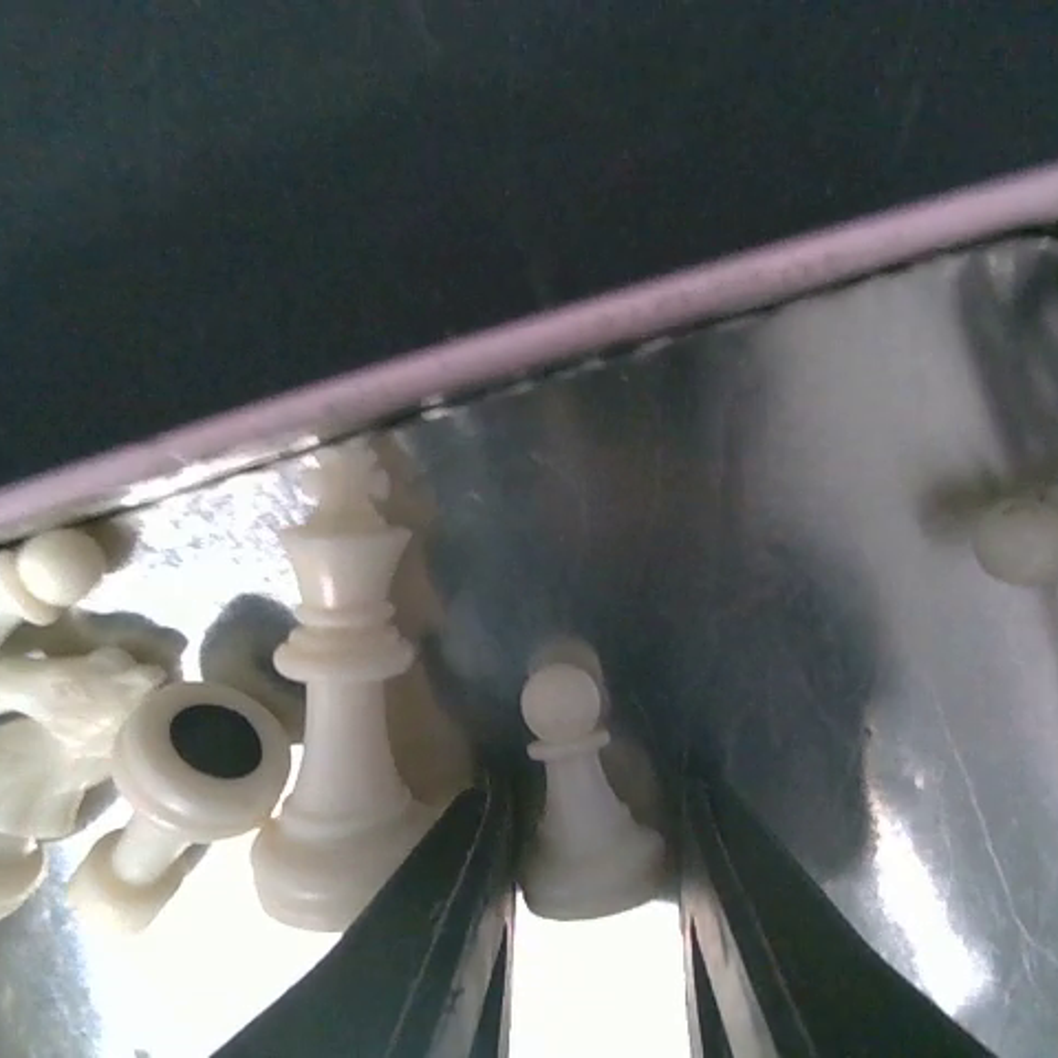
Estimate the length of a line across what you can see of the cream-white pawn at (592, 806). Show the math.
Real size: about 2.5 cm
Edge pixels: (592, 677), (592, 918)
Size in the image = 918 - 677 = 241 px
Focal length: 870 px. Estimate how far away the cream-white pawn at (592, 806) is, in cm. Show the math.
Depth = focal length * real size / size in the image = 870 * 2.5 / 241 = 9.0 cm
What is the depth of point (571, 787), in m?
0.090
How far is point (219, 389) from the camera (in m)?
0.096
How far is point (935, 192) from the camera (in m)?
0.088
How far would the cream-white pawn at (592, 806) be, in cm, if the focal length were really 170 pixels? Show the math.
Depth = focal length * real size / size in the image = 170 * 2.5 / 241 = 1.8 cm
